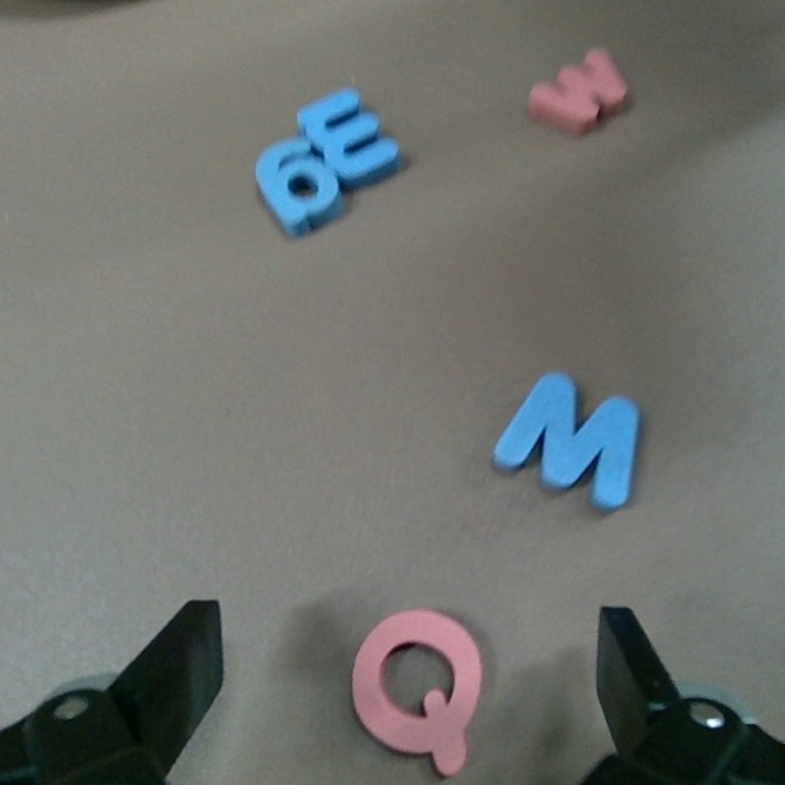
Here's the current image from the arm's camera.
Prompt: gripper to the small blue letter located at [602, 447]: go left or go right?
A) left
B) right
Response: B)

Prompt: As the gripper's camera sees it, which way, up or down, to aim at the small blue letter located at [602, 447]?
A) up
B) down
Response: A)

Prompt: How far forward is the small blue letter located at [602, 447], measured from the fingertips along where the gripper points? [mm]
Response: 20 millimeters.

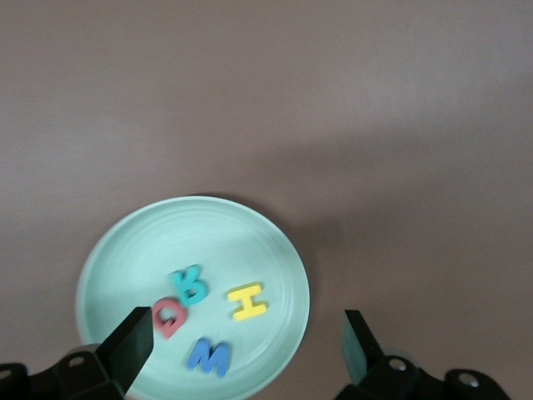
Prompt: gripper to the plate located at [215, 237]: go left or go right?
A) left
B) right
Response: A)

Prompt: As the gripper's camera sees it, which way, up or down, to aim at the plate located at [215, 237]?
A) down
B) up
Response: B)

Prompt: How far forward is the plate located at [215, 237], measured from the fingertips along where the gripper points?
A) 86 millimeters
B) 137 millimeters
C) 54 millimeters
Response: B)

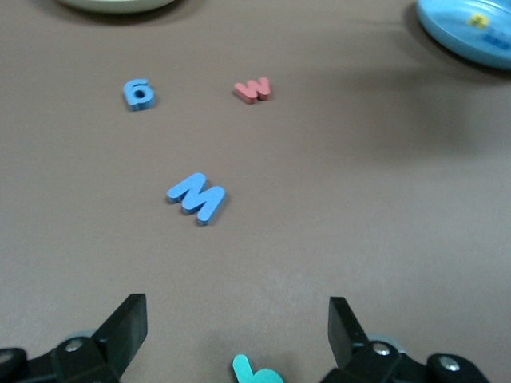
Prompt: gripper to the small blue letter located at [206, 203]: go left or go right?
A) right
B) left
Response: B)

Prompt: As the gripper's camera sees it, which way, up or down, to aim at the small blue letter located at [206, 203]?
A) up
B) down
Response: A)

Prompt: How far forward is the small blue letter located at [206, 203], measured from the fingertips along where the gripper points?
A) 31 millimeters
B) 21 millimeters
C) 69 millimeters
D) 46 millimeters
Response: C)

